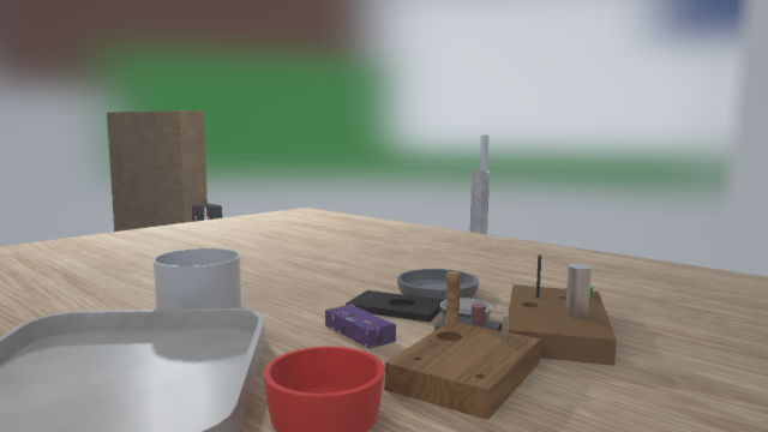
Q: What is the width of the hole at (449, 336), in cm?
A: ~2.5 centimeters.
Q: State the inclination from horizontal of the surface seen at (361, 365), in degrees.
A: ~85°.
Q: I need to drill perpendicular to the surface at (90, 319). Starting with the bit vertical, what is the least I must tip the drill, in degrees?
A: ~90°.
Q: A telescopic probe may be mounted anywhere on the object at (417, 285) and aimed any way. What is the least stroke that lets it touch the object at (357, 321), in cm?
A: ~11.2 centimeters.
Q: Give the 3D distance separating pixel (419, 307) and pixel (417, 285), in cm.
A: ~12.1 centimeters.
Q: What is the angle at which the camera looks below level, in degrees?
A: ~9°.
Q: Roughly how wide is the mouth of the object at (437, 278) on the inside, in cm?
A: ~10.4 centimeters.
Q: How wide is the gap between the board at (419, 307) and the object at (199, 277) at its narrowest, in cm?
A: ~13.0 centimeters.
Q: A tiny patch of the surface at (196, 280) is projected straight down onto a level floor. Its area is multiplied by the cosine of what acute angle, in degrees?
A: ~90°.
